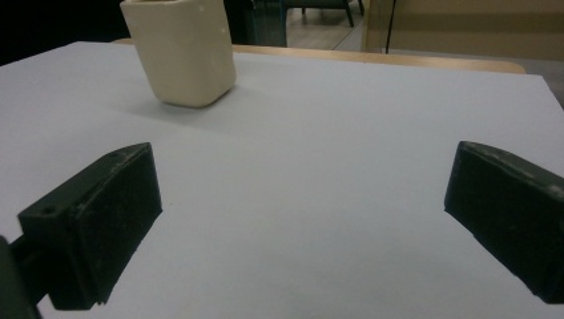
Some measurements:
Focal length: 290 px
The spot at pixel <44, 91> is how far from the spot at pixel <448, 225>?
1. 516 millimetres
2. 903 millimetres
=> 1
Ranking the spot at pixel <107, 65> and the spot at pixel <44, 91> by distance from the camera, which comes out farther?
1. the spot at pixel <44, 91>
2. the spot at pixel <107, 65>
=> 2
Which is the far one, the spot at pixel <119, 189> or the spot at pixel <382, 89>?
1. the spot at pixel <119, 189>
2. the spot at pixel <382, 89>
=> 2
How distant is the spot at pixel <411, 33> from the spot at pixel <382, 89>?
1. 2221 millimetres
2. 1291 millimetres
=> 2
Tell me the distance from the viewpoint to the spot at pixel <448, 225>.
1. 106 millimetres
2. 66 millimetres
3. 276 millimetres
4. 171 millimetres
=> 4
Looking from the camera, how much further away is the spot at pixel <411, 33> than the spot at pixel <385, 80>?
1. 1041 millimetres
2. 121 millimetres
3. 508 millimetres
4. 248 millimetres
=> 1
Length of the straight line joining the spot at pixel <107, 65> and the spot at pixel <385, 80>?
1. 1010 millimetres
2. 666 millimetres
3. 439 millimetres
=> 3
